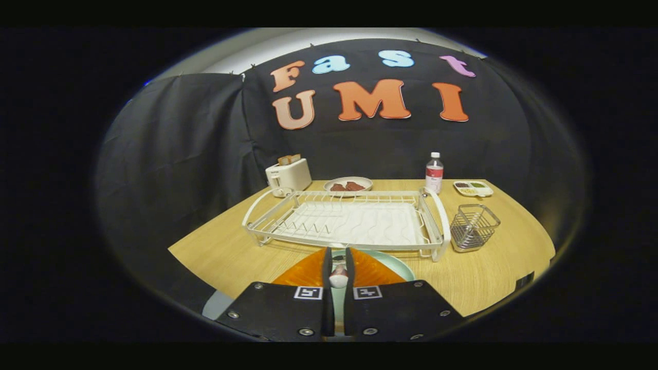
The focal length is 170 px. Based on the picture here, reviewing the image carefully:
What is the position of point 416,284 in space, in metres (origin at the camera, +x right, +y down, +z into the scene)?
(0.045, 0.058, 0.070)

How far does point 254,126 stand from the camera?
0.94 meters

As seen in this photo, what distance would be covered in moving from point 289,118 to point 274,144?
21.5 cm

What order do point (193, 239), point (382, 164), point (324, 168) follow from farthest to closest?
point (324, 168) → point (382, 164) → point (193, 239)

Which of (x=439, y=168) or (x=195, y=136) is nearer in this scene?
(x=439, y=168)

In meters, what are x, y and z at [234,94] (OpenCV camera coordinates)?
(-0.657, -0.744, 0.799)

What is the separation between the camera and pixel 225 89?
73.4cm

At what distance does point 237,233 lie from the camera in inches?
17.86

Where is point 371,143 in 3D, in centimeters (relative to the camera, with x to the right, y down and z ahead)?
(18.4, -26.8, 76.4)

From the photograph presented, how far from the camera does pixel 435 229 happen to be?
10.68 inches

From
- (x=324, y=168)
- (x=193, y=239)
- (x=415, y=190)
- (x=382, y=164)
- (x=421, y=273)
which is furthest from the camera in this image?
(x=324, y=168)

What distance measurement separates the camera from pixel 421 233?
13.72 inches

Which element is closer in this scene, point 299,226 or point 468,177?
point 299,226

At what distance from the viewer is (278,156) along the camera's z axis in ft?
3.26

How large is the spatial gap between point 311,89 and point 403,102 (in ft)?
1.56

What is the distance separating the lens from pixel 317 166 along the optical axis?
3.011 feet

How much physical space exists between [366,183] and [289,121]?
58.5 cm

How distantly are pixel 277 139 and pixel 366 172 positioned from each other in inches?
22.62

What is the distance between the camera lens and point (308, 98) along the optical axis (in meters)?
0.76

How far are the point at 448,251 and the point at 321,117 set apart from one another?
0.83 meters

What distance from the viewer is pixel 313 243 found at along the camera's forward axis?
33.2 centimetres

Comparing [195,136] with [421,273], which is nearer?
[421,273]

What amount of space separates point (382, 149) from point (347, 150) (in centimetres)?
17.2
